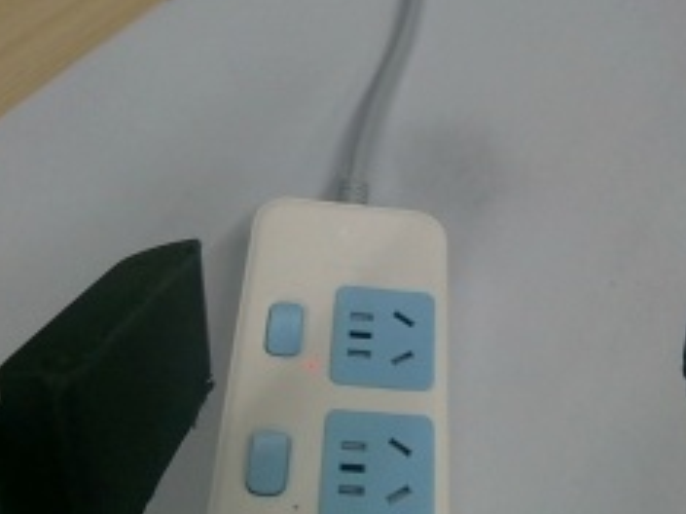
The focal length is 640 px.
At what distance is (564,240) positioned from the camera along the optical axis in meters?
0.268

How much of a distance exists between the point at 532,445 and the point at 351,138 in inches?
5.81

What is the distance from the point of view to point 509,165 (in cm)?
28.3

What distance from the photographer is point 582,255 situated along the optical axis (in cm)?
26.6

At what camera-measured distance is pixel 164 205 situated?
0.853 ft

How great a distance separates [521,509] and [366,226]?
4.51 inches

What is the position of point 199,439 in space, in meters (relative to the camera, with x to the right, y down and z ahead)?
(-0.049, 0.063, 0.225)

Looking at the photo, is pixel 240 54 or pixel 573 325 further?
pixel 240 54

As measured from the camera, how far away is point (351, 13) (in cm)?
31.2

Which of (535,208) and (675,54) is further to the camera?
(675,54)

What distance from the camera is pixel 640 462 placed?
23.2 cm

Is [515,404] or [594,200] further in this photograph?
[594,200]

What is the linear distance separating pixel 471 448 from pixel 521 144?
14.0 cm

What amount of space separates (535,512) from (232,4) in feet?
0.854

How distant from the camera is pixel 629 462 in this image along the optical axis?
0.232 meters

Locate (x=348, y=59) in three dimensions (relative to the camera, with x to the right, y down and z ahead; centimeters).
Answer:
(0.3, -9.4, 29.9)

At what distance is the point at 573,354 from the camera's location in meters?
0.248

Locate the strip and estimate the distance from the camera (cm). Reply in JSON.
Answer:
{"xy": [348, 410], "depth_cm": 20.1}
